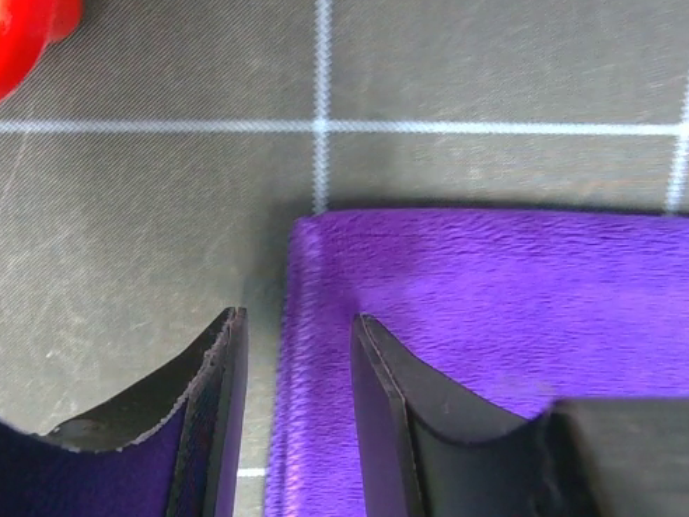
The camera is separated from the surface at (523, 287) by 0.166 m.
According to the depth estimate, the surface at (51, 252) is 0.147 m from the camera.
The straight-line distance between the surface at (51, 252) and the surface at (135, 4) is 0.069 m.
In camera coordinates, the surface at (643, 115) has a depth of 0.158 m.
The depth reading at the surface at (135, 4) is 0.132 m.
